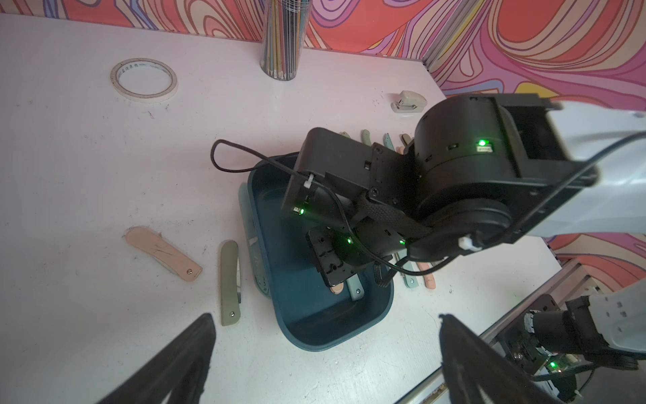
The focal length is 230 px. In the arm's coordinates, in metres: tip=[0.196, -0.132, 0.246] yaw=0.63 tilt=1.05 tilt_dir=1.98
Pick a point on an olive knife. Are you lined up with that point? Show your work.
Olive knife: pixel (228, 283)
Going straight down, the gripper lands at: (259, 336)
Gap right in the picture ≈ -0.047 m
Gap up in the picture ≈ 0.056 m
Picture right, in the arm's axes = (cos(yaw), sin(yaw)) = (cos(0.63), sin(0.63)) = (0.808, 0.589)
Picture up, in the arm's axes = (-sin(yaw), cos(yaw)) = (-0.589, 0.808)
Move = gap right · picture right + gap up · picture up = -0.047 · (0.808, 0.589) + 0.056 · (-0.589, 0.808) = (-0.071, 0.018) m
Target = tip + move = (0.196, -0.132) + (-0.071, 0.018) = (0.125, -0.114) m
Distance to move = √((-0.071)² + 0.018²) = 0.073 m
Lined up (within 0.02 m)? 0.073 ≥ 0.02, so no
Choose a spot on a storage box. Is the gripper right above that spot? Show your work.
Storage box: pixel (315, 325)
Going straight down, the gripper lands at: (259, 336)
Gap right in the picture ≈ 0.068 m
Gap up in the picture ≈ 0.012 m
Picture right, in the arm's axes = (cos(yaw), sin(yaw)) = (cos(0.63), sin(0.63)) = (0.808, 0.589)
Picture up, in the arm's axes = (-sin(yaw), cos(yaw)) = (-0.589, 0.808)
Move = gap right · picture right + gap up · picture up = 0.068 · (0.808, 0.589) + 0.012 · (-0.589, 0.808) = (0.048, 0.050) m
Target = tip + move = (0.196, -0.132) + (0.048, 0.050) = (0.244, -0.082) m
Distance to move = √(0.048² + 0.050²) = 0.069 m
Lined up (within 0.02 m)? 0.069 ≥ 0.02, so no
